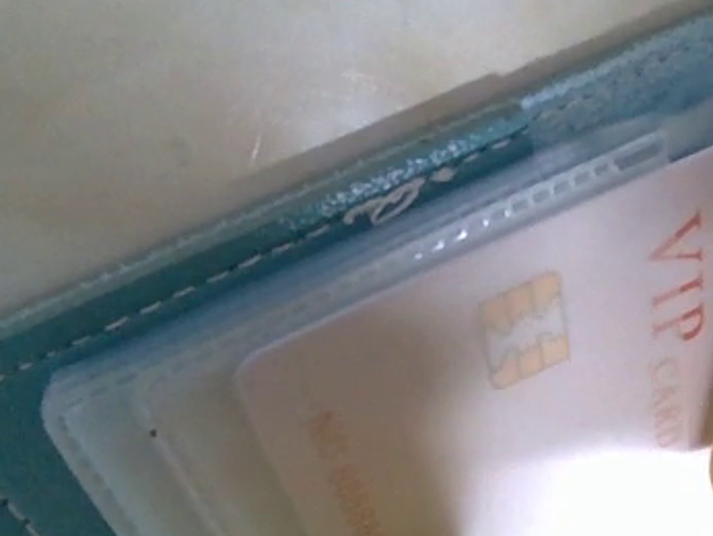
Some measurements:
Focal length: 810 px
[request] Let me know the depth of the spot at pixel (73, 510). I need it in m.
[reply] I'd say 0.073m.
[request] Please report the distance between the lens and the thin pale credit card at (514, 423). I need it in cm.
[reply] I'd estimate 8.3cm.
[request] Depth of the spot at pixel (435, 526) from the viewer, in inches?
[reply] That's 3.4in.
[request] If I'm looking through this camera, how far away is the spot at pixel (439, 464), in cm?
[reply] Estimated at 8.2cm.
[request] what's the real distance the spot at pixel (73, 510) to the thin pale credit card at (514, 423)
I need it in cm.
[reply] Estimated: 4.3cm.
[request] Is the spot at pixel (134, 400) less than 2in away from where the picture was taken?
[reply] No
